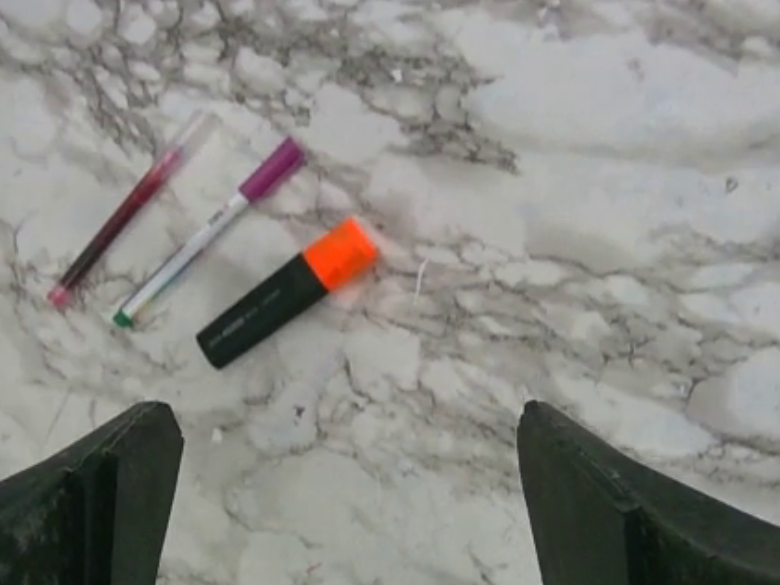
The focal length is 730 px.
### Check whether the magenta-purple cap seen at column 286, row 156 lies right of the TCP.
No

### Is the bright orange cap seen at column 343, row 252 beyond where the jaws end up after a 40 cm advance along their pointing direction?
No

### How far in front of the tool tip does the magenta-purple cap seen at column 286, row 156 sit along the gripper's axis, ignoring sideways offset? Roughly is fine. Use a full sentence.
The gripper's remaining advance to be level with the magenta-purple cap seen at column 286, row 156 is 0.25 m.

